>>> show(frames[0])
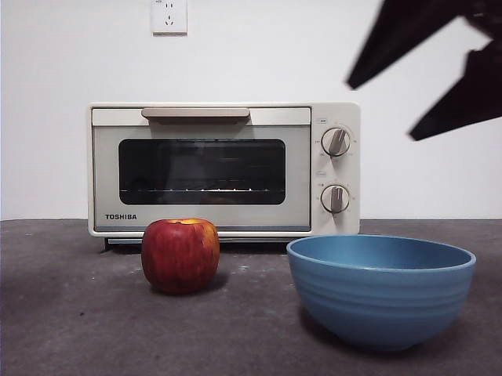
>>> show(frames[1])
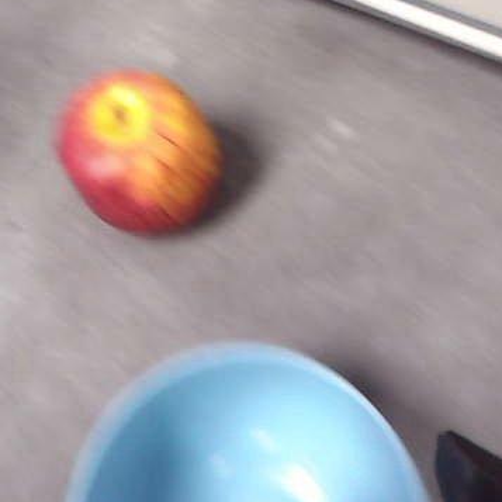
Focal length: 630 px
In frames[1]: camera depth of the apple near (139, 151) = 286mm
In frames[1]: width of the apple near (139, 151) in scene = 69mm
